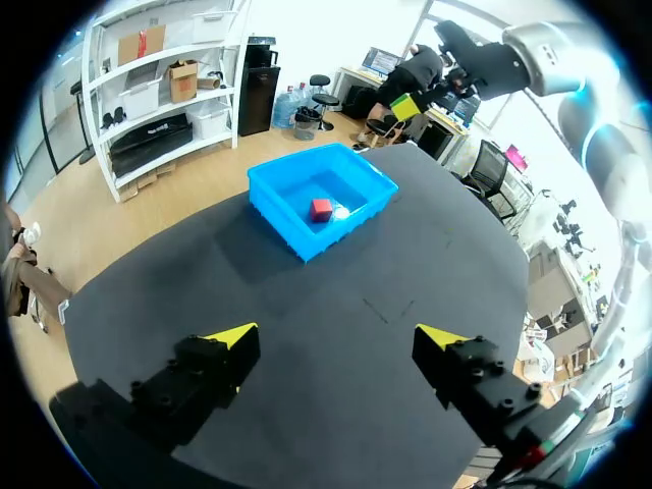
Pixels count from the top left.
1. Judging by depth only, is the spot at pixel (403, 111) nearer to the viewer than the spot at pixel (506, 156)? Reply YES or NO.
YES
2. What distance separates the spot at pixel (453, 317) from the camera (cm)? Roughly is fine. Say it as you would aloud.
thirty-four centimetres
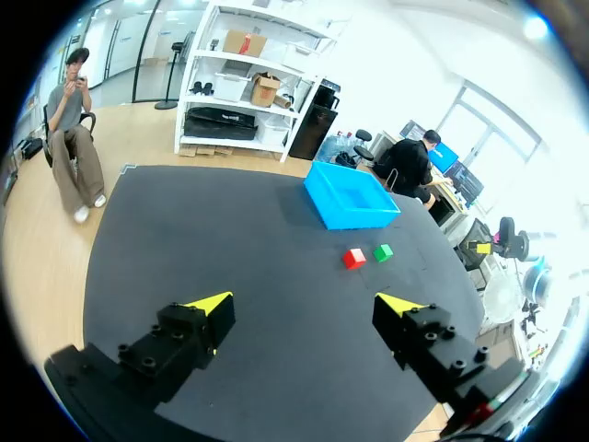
3. Judging by depth only, is the spot at pixel (344, 145) nearer to the viewer than the spot at pixel (214, 309)? Reply YES or NO.
NO
4. What distance separates the spot at pixel (192, 314) from the camera (cm)? Roughly is fine. Say it as you would aloud.
seven centimetres
